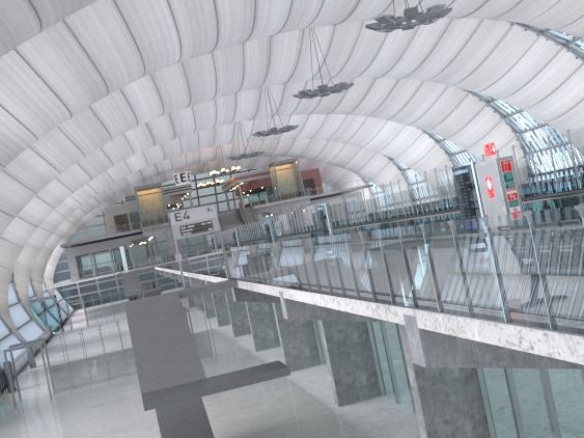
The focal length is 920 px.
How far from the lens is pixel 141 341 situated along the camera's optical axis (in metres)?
26.7

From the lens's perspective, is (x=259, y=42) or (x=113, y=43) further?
(x=259, y=42)

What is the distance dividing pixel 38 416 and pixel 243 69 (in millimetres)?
28287

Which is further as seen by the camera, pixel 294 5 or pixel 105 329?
pixel 105 329

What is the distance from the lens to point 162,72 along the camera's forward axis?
197 feet

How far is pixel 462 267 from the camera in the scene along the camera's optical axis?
31.8 feet

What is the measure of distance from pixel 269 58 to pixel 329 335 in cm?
3436

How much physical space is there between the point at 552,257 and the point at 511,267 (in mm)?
876

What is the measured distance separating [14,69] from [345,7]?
17109mm

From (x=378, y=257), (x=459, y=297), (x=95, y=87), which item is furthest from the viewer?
(x=95, y=87)

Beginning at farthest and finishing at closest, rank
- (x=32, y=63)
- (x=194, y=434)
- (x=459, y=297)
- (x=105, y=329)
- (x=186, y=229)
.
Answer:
(x=105, y=329) → (x=32, y=63) → (x=186, y=229) → (x=194, y=434) → (x=459, y=297)

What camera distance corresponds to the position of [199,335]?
5047cm

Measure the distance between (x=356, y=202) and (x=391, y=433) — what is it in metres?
13.3

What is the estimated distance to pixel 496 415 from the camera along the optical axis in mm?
21719

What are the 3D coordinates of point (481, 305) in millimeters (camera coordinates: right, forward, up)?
(1950, 9343, -892)

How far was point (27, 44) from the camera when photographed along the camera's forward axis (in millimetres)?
39955

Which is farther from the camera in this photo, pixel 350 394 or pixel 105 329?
pixel 105 329

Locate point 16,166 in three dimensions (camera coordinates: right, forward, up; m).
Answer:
(-17.26, 59.78, 3.32)

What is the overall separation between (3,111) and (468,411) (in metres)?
27.8

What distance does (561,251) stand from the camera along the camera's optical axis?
7.36m

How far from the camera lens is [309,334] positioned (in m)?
41.9

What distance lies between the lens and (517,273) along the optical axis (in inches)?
327

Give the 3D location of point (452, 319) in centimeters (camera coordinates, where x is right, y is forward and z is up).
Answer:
(182, 1034, -114)
